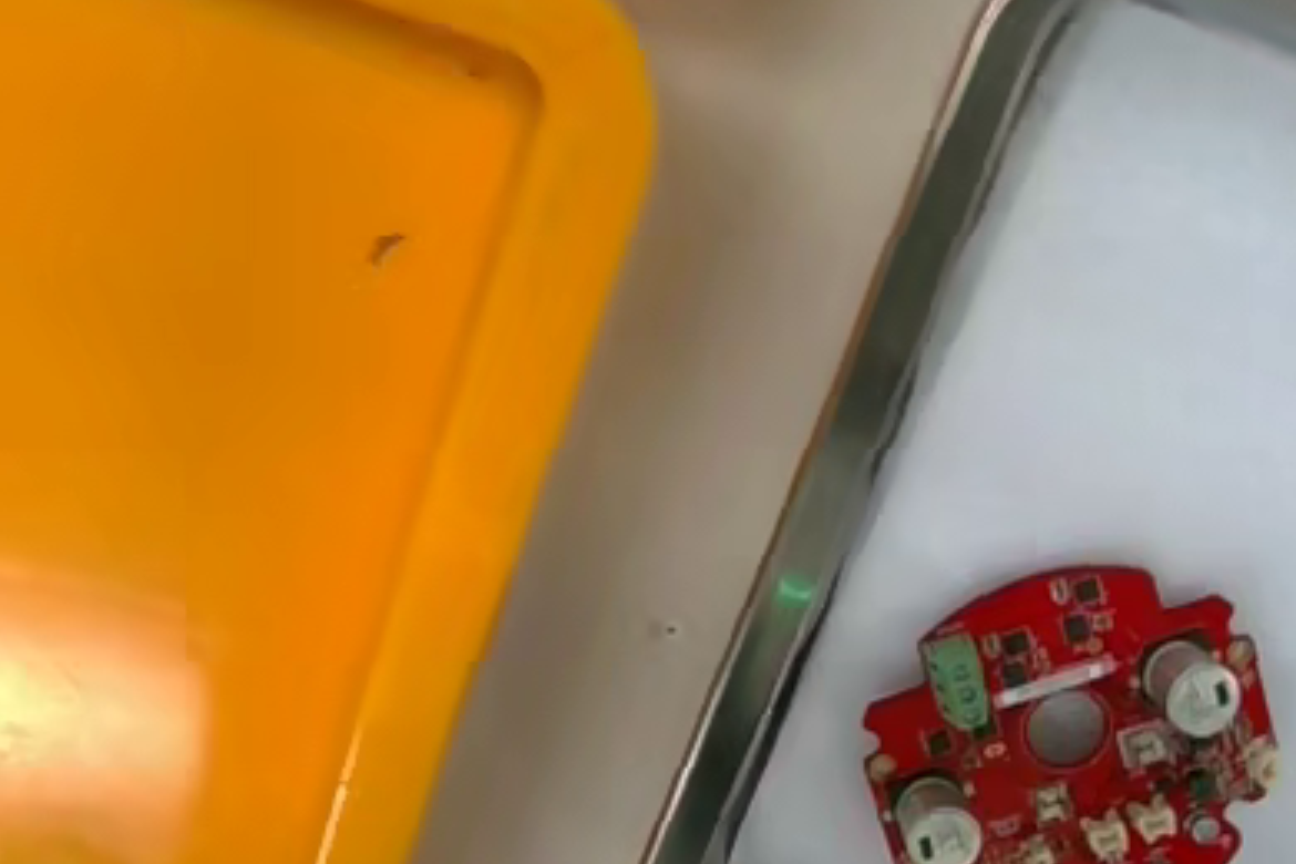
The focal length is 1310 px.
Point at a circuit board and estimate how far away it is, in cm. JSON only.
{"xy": [1068, 756], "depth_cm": 29.8}
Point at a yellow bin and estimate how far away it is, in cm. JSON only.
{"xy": [290, 237], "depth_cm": 24.9}
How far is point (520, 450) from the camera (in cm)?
20.0
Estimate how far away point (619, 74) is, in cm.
18.2
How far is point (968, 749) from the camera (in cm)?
29.3
